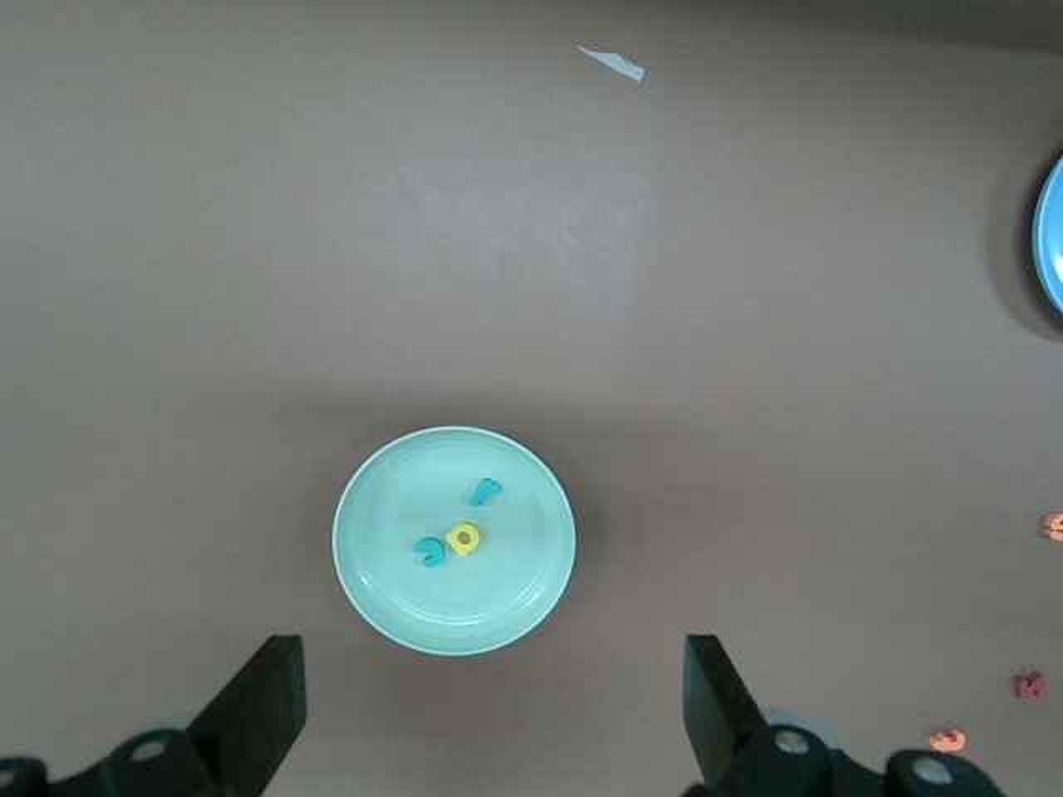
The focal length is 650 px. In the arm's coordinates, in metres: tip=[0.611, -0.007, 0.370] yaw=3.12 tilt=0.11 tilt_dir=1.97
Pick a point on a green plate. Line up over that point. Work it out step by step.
Green plate: pixel (499, 601)
Going straight down, the gripper lands at: (503, 396)
Gap right in the picture: about -0.010 m
Gap up in the picture: about -0.177 m
Picture right, in the arm's axes = (cos(yaw), sin(yaw)) = (cos(3.12), sin(3.12)) = (-1.000, 0.022)
Picture up, in the arm's axes = (-sin(yaw), cos(yaw)) = (-0.022, -1.000)
Move = gap right * picture right + gap up * picture up = -0.010 * (-1.000, 0.022) + (-0.177) * (-0.022, -1.000) = (0.014, 0.177) m
Goal = tip + move = (0.611, -0.007) + (0.014, 0.177) = (0.625, 0.170) m
Length of the move = sqrt(0.014^2 + 0.177^2) = 0.178 m
Already lined up (within 0.02 m)? 0.178 >= 0.02, so no
